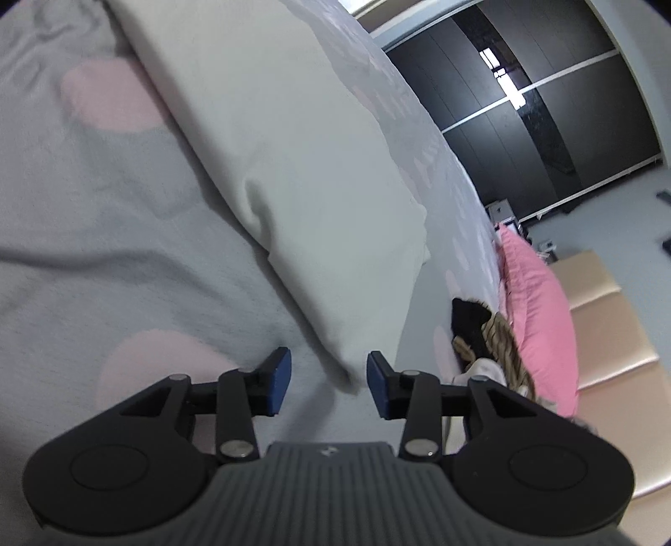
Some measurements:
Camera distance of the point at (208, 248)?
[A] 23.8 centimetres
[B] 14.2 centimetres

B

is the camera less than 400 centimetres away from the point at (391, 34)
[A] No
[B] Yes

B

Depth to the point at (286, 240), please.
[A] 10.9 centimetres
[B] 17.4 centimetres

B

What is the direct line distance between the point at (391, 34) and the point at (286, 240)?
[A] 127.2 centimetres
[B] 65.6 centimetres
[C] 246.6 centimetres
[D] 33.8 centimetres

C

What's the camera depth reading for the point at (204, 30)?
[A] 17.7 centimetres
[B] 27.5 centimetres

A

